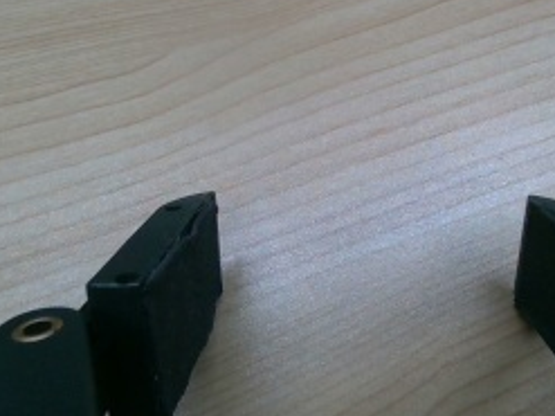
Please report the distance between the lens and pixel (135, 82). approx. 6in
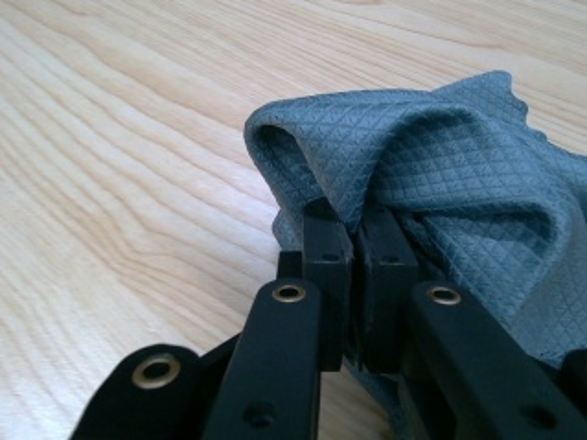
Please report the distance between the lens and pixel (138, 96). approx. 7in
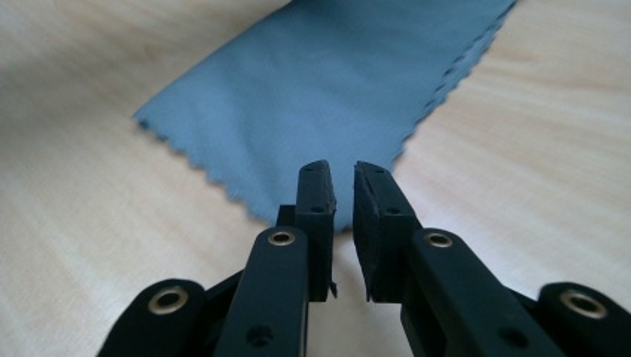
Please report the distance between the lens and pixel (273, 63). approx. 7in
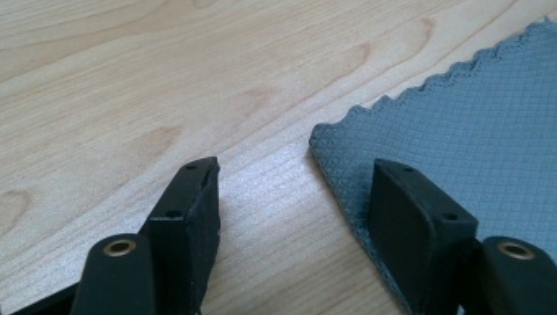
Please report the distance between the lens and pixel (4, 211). approx. 4in
